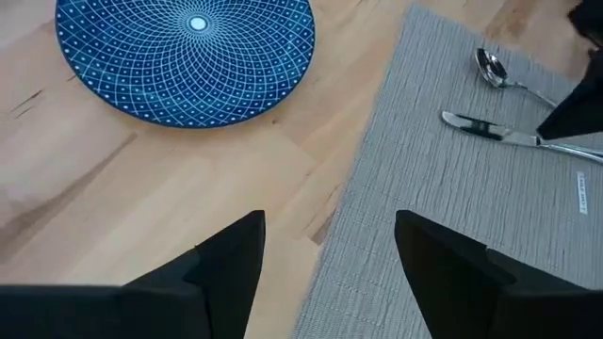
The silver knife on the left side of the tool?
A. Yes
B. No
B
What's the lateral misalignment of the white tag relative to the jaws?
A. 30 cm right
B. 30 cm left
A
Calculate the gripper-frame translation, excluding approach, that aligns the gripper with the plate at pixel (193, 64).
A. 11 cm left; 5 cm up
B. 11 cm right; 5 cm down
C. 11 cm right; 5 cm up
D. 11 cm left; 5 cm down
A
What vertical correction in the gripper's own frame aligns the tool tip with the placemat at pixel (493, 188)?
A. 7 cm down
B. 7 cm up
A
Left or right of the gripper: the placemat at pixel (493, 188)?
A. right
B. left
A
